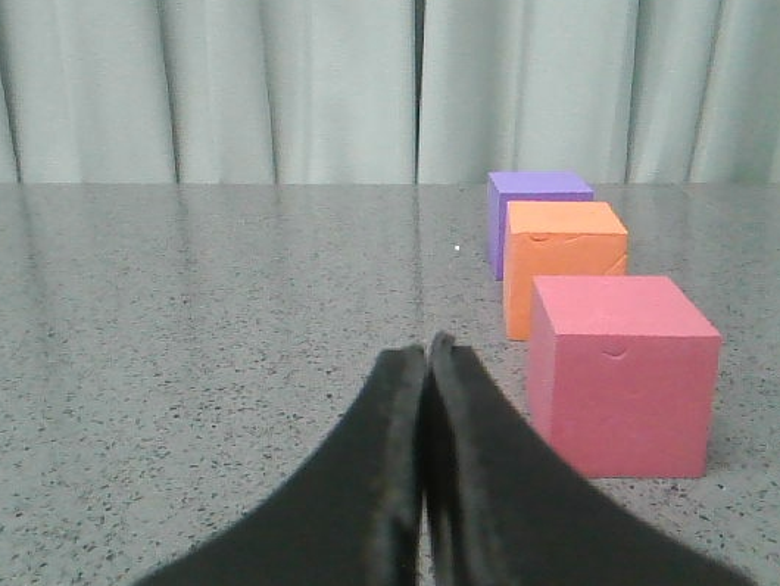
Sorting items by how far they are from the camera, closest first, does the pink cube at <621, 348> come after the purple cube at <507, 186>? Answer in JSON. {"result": "no"}
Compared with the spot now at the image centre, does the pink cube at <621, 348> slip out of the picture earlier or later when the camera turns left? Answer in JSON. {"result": "earlier"}
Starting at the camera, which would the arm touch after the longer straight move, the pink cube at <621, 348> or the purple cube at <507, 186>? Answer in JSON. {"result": "the purple cube"}
